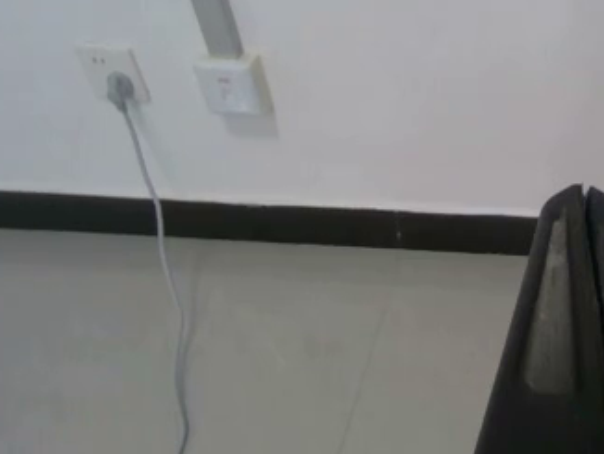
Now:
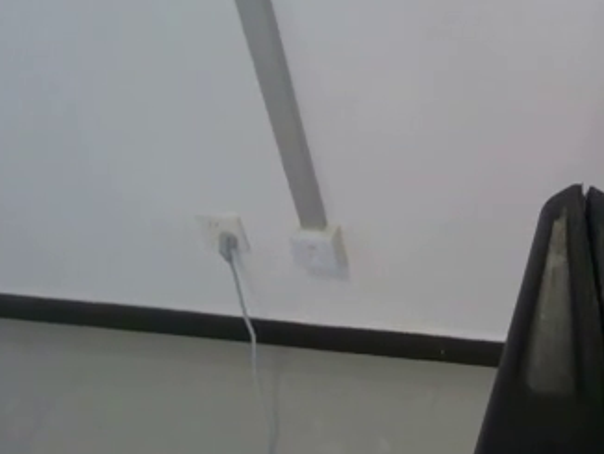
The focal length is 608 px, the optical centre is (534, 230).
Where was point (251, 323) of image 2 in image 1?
[160, 206]
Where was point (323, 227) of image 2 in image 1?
[238, 54]
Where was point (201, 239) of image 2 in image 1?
[85, 82]
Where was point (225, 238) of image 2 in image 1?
[115, 80]
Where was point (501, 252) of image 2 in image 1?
[461, 85]
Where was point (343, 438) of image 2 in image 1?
[273, 333]
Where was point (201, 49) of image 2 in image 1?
out of view
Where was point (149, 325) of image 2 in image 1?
[34, 217]
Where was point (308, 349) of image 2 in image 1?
[233, 240]
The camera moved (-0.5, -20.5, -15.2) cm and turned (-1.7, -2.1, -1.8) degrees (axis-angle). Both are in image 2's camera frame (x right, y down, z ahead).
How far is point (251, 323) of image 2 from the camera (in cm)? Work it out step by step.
In image 1: (160, 206)
Lens distortion: small
With the camera's turn undone = (160, 206) rotated by (1.7, 2.1, 1.8) degrees = (191, 177)
Shift in y = 177 - 323 = -146 px
Pixels from centre = 177 - 230 = -53 px
Depth = (focal length · move down - pixels from centre · move ahead) / shift = (608 · (-20.5) - (-53) · (-15.2)) / (-146) = (-12464 - 805.6) / (-146) = -13269.6 / (-146) = 90.9 cm
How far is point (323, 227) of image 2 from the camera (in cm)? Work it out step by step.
In image 1: (238, 54)
Lens distortion: small
With the camera's turn undone = (238, 54) rotated by (1.7, 2.1, 1.8) degrees = (268, 29)
Shift in y = 29 - 227 = -198 px
Pixels from centre = 29 - 230 = -201 px
Depth = (focal length · move down - pixels from centre · move ahead) / shift = (608 · (-20.5) - (-201) · (-15.2)) / (-198) = (-12464 - 3055.2) / (-198) = -15519.2 / (-198) = 78.4 cm
